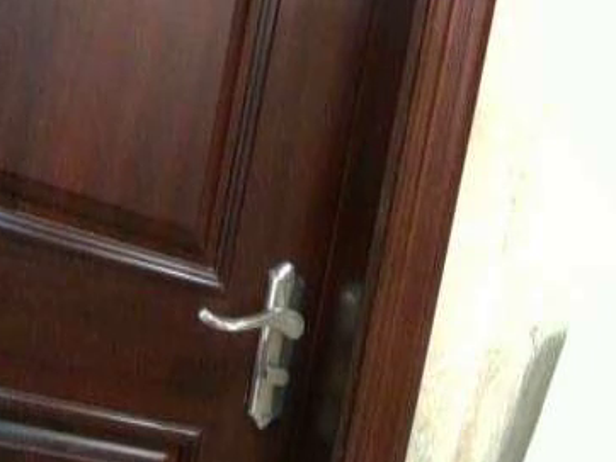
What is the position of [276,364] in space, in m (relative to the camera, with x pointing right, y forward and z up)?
(-0.040, 0.678, -0.123)

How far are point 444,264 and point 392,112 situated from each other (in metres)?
0.142

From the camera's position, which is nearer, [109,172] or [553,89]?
[109,172]

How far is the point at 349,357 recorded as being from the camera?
2.062 feet

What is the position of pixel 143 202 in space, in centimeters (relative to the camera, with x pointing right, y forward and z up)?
(-19.0, 62.6, 2.5)

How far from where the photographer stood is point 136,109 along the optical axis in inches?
24.32

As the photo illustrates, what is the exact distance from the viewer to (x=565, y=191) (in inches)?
27.92

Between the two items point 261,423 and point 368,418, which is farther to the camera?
point 261,423

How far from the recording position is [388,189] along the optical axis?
0.628 m

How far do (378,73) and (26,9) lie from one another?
394mm

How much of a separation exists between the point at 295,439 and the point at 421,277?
222 mm

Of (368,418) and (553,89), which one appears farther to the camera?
(553,89)

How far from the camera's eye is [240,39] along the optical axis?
65.5cm

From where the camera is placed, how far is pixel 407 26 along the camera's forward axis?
2.140 feet

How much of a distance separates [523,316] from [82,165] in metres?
0.534

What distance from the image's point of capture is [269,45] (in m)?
0.666

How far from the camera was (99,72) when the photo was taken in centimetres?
60.1

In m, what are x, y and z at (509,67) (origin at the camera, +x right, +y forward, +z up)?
(0.226, 0.673, 0.139)

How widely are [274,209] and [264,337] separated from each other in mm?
118

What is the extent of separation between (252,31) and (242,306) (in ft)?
0.800

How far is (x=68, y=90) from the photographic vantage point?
1.938 feet
